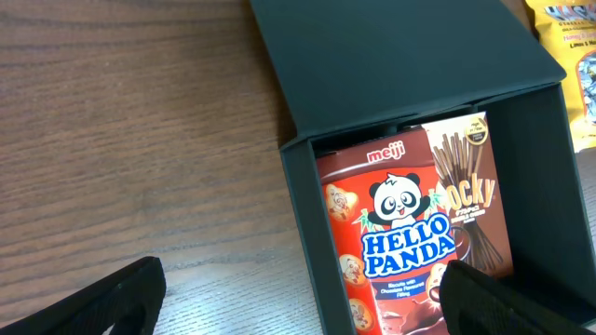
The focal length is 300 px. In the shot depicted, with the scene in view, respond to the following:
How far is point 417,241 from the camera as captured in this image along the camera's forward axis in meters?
0.180

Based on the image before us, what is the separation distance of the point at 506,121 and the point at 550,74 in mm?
56

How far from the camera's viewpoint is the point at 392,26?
21.8 centimetres

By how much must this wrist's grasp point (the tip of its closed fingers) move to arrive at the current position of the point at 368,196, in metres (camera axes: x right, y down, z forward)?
(0.040, -0.017, 0.080)

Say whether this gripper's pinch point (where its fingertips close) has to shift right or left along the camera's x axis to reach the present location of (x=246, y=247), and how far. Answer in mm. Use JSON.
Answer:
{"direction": "left", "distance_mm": 43}

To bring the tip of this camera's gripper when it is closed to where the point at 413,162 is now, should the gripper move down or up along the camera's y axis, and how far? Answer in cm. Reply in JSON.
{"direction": "up", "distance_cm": 3.7}

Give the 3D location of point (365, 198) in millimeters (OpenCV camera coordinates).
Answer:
(37, 18, 176)

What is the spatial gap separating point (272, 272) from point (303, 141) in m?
0.125

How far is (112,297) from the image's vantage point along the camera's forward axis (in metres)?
0.071

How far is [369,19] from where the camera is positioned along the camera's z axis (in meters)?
0.219

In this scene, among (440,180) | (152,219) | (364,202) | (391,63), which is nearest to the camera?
(364,202)

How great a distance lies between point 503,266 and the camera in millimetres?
266

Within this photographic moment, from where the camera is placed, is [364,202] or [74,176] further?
[74,176]

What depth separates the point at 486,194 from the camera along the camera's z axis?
0.262 meters

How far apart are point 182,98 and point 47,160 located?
104 mm

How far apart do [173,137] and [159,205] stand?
2.10 inches

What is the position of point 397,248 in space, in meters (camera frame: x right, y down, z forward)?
(0.057, 0.048, 0.178)

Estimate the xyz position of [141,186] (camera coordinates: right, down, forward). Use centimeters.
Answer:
(-12.1, 1.4, 22.9)

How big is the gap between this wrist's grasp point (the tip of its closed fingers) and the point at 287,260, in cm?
16.3

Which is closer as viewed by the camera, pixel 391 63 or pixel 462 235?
pixel 391 63

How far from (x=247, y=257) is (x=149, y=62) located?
17.0 cm

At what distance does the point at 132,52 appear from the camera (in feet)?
0.749

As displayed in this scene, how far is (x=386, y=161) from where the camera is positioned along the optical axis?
177 mm

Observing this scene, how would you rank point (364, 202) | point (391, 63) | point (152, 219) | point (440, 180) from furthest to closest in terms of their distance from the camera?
point (440, 180), point (152, 219), point (391, 63), point (364, 202)

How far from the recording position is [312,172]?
7.00 inches

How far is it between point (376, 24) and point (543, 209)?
20.3cm
